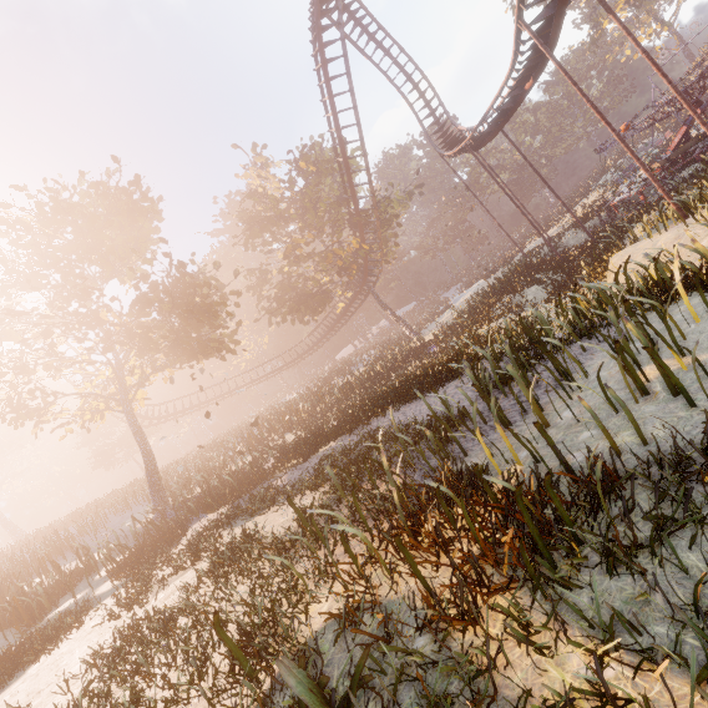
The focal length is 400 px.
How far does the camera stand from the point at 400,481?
709 cm

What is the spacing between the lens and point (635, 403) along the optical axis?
4.89 meters

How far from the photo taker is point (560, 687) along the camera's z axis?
2.40 metres

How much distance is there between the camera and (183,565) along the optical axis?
32.9 ft

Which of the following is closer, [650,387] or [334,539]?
[650,387]

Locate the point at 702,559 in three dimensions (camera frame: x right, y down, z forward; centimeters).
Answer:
(233, 137, 266)

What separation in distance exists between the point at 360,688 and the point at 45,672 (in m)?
8.84

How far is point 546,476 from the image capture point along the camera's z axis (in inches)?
122

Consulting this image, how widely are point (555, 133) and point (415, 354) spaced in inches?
2779

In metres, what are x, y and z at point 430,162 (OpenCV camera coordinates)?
(14.92, -37.27, 78.20)

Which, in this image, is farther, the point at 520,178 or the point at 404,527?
the point at 520,178

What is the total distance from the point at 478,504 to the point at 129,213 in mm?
20209

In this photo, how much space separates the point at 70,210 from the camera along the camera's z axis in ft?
53.5

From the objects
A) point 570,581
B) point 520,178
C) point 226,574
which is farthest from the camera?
point 520,178

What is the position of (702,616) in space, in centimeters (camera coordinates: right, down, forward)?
(191, 144, 217)

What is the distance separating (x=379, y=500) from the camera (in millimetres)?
6146

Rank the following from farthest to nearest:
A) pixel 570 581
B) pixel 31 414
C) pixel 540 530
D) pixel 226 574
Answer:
pixel 31 414 → pixel 226 574 → pixel 540 530 → pixel 570 581

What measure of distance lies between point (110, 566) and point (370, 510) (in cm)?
1303

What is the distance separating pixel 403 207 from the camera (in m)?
36.4

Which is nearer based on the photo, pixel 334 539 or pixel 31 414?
pixel 334 539

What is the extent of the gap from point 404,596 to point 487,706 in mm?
1387

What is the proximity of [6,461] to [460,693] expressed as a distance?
70.0m

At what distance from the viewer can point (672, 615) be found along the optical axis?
7.69ft
